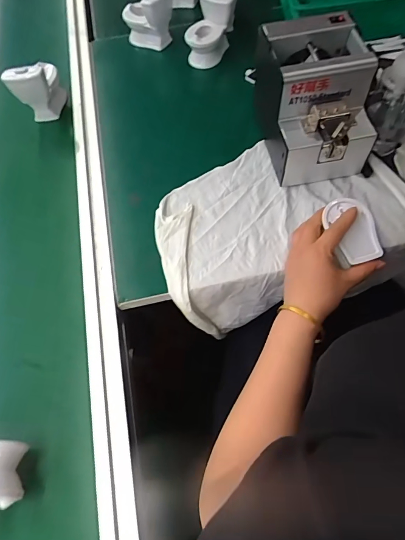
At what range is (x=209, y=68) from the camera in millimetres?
689

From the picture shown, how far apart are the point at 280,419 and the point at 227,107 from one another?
1.910 ft

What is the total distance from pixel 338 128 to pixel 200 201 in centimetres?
21.3

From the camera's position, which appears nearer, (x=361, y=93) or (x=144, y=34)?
(x=361, y=93)

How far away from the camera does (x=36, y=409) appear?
1.420ft

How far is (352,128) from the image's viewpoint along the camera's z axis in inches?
19.21

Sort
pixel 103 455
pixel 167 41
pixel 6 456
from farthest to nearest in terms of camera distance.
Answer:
pixel 167 41
pixel 103 455
pixel 6 456

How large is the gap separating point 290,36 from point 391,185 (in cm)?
25.2

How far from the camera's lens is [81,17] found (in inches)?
29.44

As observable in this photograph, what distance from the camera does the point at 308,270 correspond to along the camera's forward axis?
0.430 m

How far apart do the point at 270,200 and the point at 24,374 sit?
40.6cm

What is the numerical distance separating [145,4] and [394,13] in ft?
1.449

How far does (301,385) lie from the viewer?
40.3 cm

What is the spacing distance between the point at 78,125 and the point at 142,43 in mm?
220

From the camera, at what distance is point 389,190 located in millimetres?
525

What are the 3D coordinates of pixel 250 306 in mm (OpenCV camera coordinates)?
(74, 55, 553)

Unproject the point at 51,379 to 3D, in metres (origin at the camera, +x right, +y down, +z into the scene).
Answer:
(-0.185, 0.134, 0.447)

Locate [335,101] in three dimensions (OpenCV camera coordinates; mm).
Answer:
(178, -225, 485)

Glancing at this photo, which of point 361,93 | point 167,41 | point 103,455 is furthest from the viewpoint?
point 167,41

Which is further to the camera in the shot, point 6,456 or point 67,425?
point 67,425

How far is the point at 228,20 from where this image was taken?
683 millimetres

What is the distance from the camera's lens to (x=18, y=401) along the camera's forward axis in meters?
0.438
